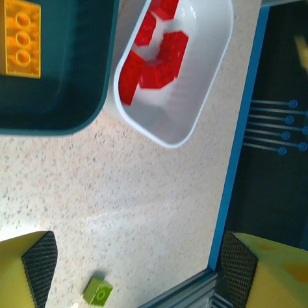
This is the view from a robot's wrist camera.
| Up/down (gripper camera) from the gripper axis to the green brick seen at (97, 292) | down |
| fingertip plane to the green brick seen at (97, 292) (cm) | 17 |
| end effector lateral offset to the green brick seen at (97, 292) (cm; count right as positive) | -6 |
